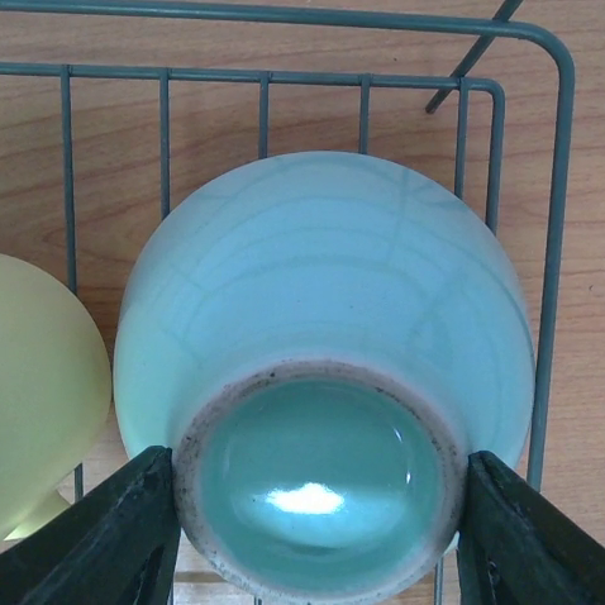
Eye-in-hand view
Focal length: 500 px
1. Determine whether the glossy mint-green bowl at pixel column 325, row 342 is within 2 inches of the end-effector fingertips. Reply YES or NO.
YES
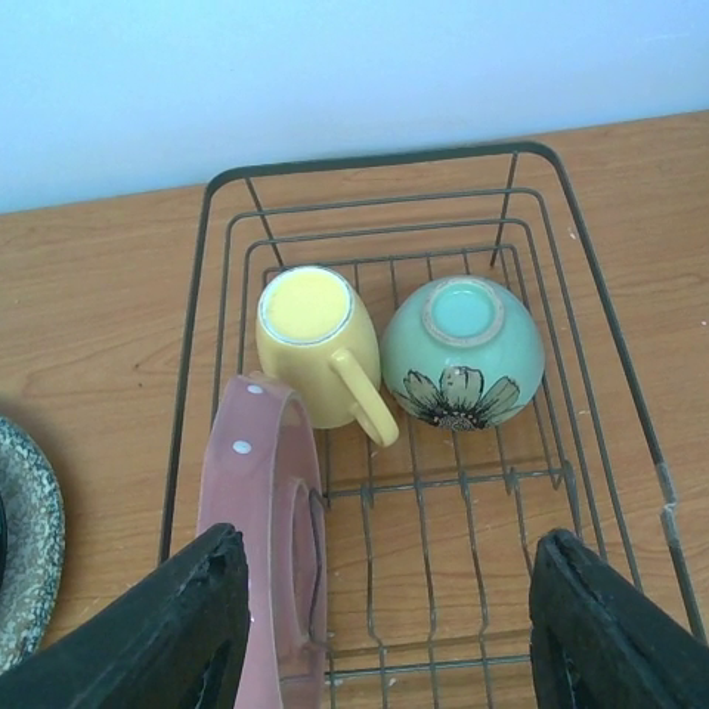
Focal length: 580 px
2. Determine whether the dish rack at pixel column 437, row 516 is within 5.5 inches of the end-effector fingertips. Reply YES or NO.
NO
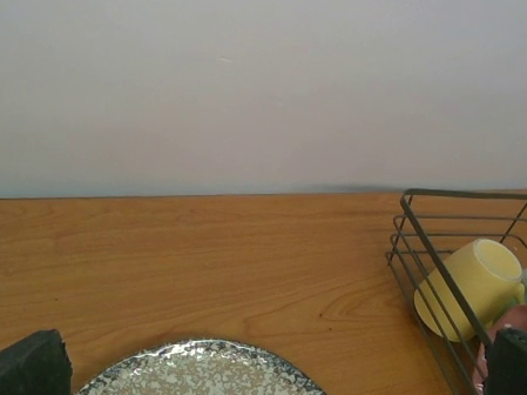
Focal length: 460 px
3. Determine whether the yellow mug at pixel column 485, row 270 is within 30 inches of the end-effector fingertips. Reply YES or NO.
YES
